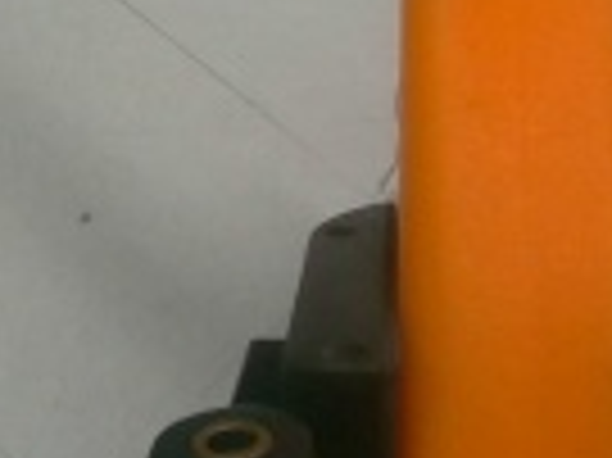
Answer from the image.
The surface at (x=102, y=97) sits 242 mm from the camera.
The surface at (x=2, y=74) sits 248 mm from the camera.
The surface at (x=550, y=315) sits 84 mm from the camera.
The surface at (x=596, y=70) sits 95 mm from the camera.
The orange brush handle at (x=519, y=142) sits 92 mm from the camera.
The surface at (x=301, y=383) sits 77 mm from the camera.
